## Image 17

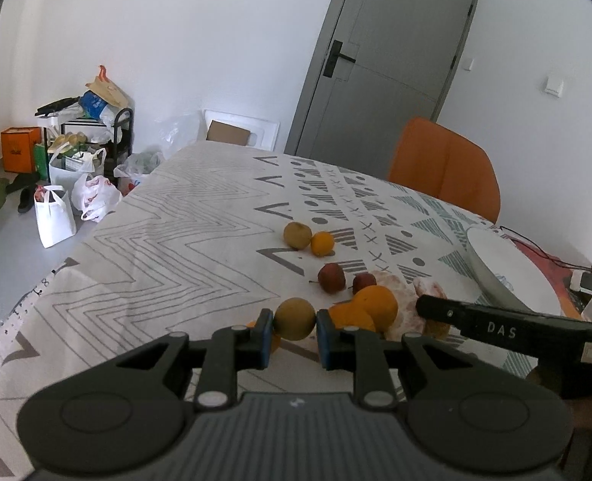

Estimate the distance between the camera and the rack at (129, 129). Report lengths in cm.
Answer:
148.2
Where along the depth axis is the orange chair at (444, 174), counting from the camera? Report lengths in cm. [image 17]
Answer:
83.1
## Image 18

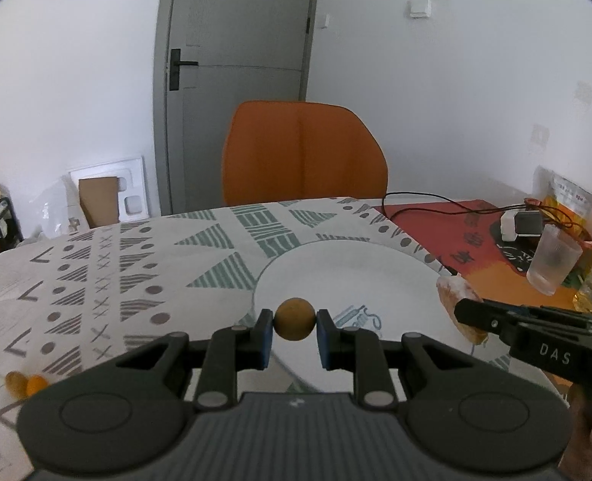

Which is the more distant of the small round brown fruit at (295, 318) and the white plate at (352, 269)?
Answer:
white plate
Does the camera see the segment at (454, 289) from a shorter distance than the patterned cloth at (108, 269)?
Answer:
Yes
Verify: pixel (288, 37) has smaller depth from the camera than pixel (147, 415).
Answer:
No
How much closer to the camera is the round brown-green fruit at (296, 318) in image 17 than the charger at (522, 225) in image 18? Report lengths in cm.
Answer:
31.8
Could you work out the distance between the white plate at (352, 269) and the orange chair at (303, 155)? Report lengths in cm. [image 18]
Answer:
51.4
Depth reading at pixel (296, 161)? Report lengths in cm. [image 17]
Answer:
49.5
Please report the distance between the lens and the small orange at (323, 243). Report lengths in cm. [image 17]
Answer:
27.9
